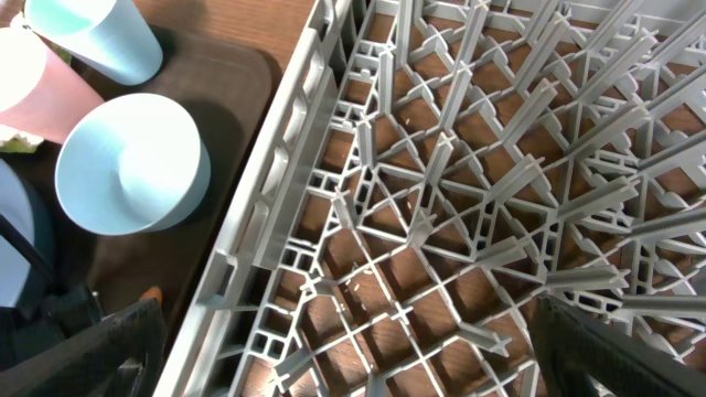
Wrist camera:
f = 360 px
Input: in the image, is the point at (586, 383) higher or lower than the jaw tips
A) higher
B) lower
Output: B
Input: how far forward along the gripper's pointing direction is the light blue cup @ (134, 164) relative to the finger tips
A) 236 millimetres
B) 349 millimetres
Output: A
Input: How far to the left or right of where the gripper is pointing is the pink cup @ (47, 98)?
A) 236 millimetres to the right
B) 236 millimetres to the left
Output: B
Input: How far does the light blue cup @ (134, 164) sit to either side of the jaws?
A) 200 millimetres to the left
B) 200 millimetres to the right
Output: A
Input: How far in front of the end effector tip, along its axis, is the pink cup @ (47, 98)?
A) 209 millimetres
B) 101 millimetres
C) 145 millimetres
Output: A
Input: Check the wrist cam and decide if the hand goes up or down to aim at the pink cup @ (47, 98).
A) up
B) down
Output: A
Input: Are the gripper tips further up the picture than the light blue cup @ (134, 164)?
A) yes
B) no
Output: B
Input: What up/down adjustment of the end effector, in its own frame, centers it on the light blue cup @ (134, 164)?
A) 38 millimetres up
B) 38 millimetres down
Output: B
